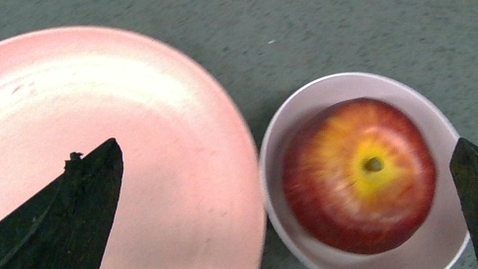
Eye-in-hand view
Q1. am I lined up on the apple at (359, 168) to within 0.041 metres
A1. Nope

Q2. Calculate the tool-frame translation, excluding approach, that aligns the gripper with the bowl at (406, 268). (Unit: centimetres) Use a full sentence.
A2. To line the gripper up with the bowl at (406, 268) in its own frame, it should move 7.5 centimetres right and 12.3 centimetres down.

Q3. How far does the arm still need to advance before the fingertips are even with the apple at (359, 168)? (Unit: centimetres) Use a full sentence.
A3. To be level with the apple at (359, 168), the gripper must still advance 6.7 centimetres.

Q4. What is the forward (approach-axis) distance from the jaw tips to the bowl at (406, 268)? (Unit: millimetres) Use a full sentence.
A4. For the fingertips to be even with the bowl at (406, 268), the arm must advance 51 millimetres.

